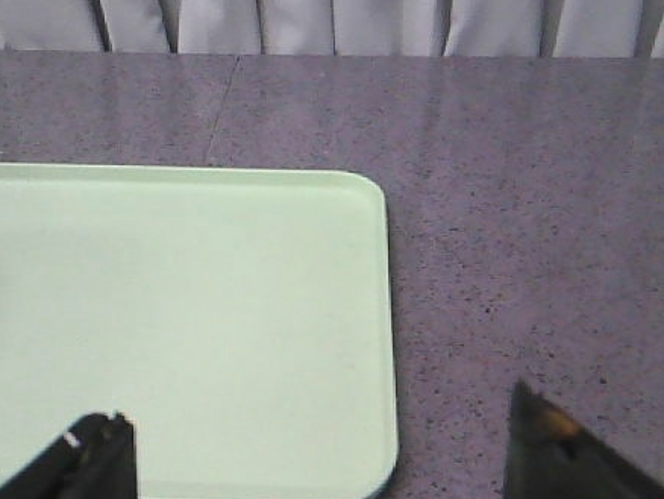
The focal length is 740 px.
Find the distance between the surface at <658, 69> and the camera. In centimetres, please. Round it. Around 68 cm.
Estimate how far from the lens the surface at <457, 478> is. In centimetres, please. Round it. Around 33 cm.
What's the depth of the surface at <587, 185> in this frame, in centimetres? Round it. Around 52 cm.
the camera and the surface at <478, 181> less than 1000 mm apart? Yes.
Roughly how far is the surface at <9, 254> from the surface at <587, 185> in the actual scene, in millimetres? Around 378 mm.
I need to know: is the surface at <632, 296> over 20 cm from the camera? Yes.
